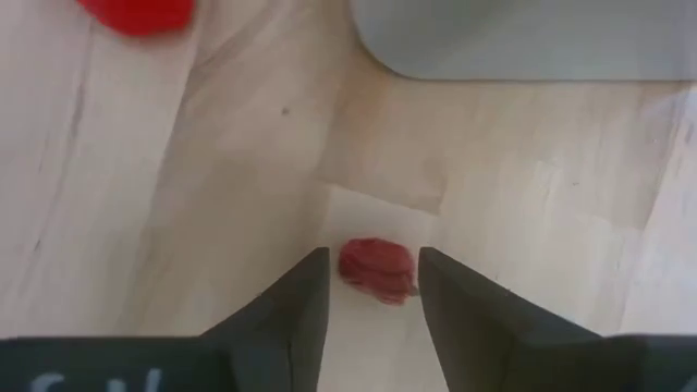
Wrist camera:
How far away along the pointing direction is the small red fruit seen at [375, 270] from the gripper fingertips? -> 0.7 centimeters from the fingertips.
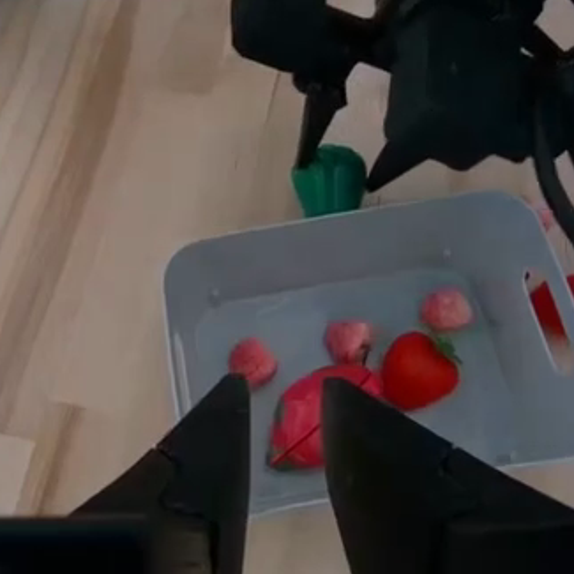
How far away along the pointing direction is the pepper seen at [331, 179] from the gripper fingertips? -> 25.9 centimeters from the fingertips.
